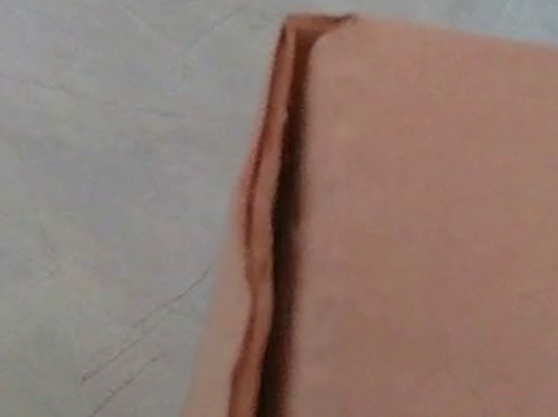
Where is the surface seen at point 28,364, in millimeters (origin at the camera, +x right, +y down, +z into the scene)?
(-52, 32, 170)

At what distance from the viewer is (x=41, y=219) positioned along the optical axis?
0.618 feet

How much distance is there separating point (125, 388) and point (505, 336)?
0.466 feet

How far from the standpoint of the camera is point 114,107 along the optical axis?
0.708 feet

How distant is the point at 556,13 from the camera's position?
14.41 inches

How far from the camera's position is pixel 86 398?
173mm

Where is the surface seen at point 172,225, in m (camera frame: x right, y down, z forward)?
(-0.027, 0.004, 0.207)

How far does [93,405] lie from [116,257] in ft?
0.120

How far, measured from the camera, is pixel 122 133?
213 millimetres

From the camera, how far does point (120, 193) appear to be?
8.02 inches

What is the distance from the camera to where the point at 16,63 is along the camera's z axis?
20.7 centimetres

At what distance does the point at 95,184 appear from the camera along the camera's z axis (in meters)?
0.201

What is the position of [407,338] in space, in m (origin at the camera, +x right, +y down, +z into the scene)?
(0.007, 0.007, 0.047)

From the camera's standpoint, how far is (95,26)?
0.226 metres

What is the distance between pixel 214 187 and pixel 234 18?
65mm
